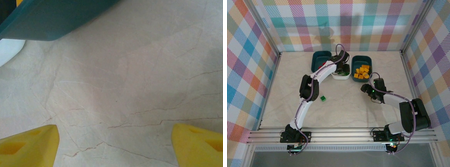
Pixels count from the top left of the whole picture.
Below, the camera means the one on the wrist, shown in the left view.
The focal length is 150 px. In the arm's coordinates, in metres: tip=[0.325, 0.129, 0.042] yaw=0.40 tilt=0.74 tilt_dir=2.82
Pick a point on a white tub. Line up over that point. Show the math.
White tub: pixel (4, 53)
Where the gripper would land: (137, 119)
Gap right in the image ≈ -0.175 m
Gap up in the image ≈ 0.065 m
Image right, in the arm's axes = (cos(yaw), sin(yaw)) = (cos(0.40), sin(0.40)) = (0.921, 0.389)
Image up, in the arm's axes = (-sin(yaw), cos(yaw)) = (-0.389, 0.921)
Move = gap right × image right + gap up × image up = -0.175 × (0.921, 0.389) + 0.065 × (-0.389, 0.921) = (-0.186, -0.008) m
New position = tip + move = (0.325, 0.129) + (-0.186, -0.008) = (0.139, 0.121) m
Distance to move = √((-0.186)² + (-0.008)²) = 0.186 m
Lined up already (within 0.02 m)? 0.186 ≥ 0.02, so no
